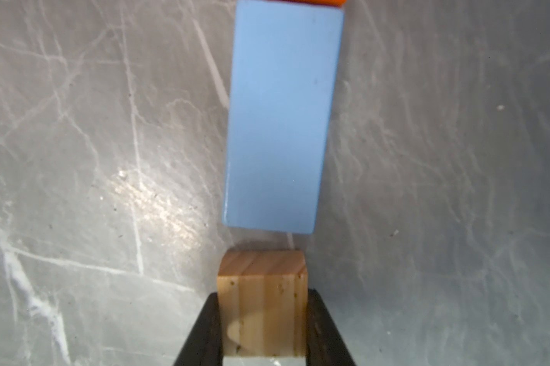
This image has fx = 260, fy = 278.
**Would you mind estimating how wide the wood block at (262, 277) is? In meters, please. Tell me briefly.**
It's about 0.029 m across.

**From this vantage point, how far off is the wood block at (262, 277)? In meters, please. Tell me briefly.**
Estimated at 0.084 m.

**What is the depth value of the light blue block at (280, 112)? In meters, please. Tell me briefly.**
The depth is 0.073 m.

